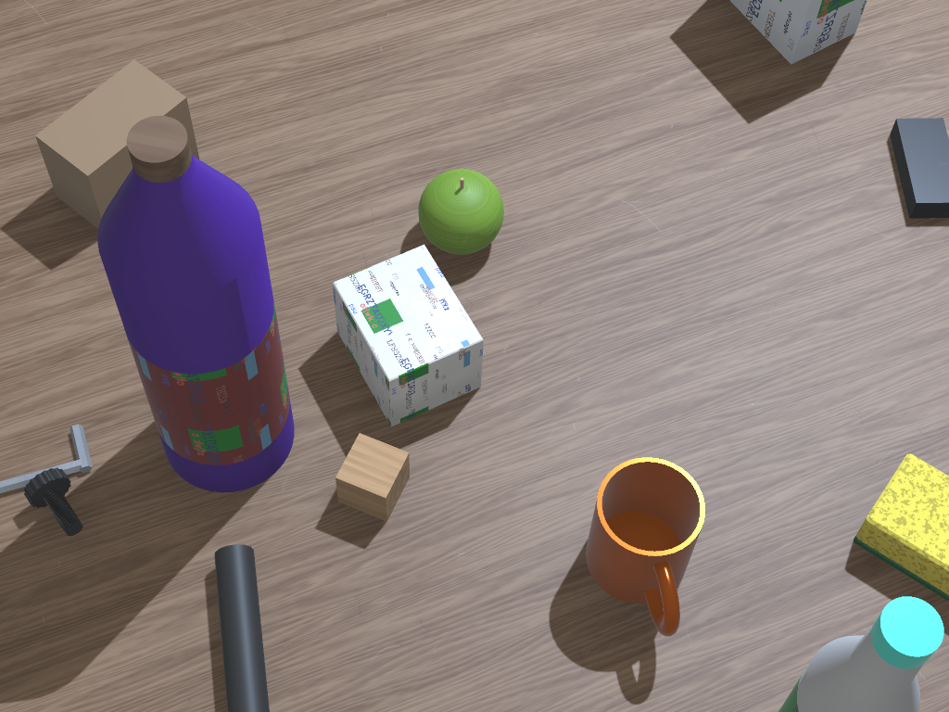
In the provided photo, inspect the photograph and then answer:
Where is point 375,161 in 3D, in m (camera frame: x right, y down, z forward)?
(-0.075, -0.147, 1.131)

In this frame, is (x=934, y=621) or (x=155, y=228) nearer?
(x=934, y=621)

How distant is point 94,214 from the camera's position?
3.535 ft

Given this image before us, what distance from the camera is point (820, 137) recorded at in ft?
3.788

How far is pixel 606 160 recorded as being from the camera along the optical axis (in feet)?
3.732

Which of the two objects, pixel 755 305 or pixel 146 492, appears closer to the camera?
pixel 146 492

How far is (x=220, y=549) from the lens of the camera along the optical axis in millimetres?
941

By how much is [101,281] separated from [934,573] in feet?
1.976

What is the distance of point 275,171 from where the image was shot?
3.689ft

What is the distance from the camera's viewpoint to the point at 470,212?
3.428 ft

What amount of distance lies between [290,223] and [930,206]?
0.473 meters

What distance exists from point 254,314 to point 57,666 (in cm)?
26.6

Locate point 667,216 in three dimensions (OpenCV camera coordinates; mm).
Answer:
(144, -104, 1112)

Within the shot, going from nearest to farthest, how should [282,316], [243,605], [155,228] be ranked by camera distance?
[155,228] → [243,605] → [282,316]

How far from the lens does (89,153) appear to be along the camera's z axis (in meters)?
1.040

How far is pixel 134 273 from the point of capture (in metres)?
0.784

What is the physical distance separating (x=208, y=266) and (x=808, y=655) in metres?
0.448
